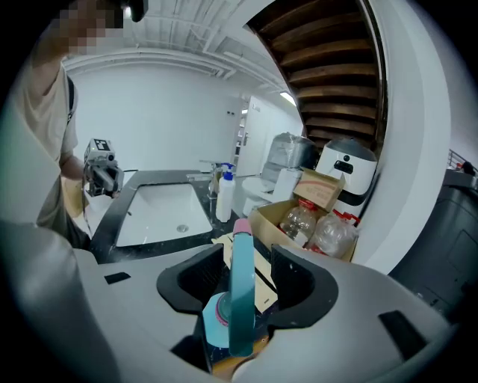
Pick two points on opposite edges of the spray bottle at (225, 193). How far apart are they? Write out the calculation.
Physical size: about 19.5 cm
Endpoints: (222, 221), (229, 163)
Apparent size = sqrt((229 - 222)^2 + (221 - 163)^2) = 58 px
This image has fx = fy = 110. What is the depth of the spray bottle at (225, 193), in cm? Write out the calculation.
Depth = focal length * physical size / apparent size = 110 * 19.5 / 58 = 37.0 cm
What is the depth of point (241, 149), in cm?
261.3
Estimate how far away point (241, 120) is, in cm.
244.2
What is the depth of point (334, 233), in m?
0.56
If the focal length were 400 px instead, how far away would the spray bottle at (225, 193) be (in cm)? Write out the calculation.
Depth = focal length * physical size / apparent size = 400 * 19.5 / 58 = 134.5 cm
